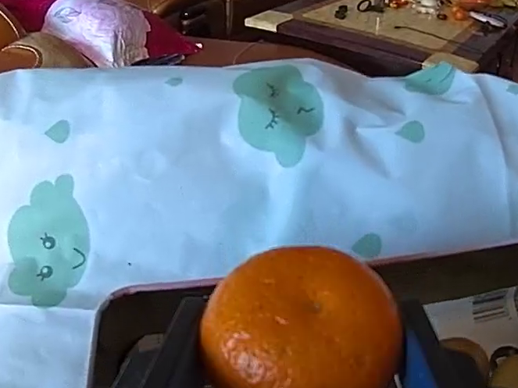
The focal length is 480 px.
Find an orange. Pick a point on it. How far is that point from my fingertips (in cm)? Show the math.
Where the fingertips would meet: pixel (299, 314), depth: about 13.1 cm
Orange: pixel (303, 327), depth: about 9.3 cm
Ahead = object depth - fingertip depth = 9.3 - 13.1 = -3.8 cm
Right of the fingertips: about 0.1 cm
Down from the fingertips: about -0.7 cm
Straight-line distance = sqrt(ahead^2 + right^2 + down^2) = sqrt((-3.8)^2 + 0.1^2 + (-0.7)^2) = 3.9 cm
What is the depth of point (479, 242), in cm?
21.1
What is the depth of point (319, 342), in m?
0.09
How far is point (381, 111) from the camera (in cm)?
22.9
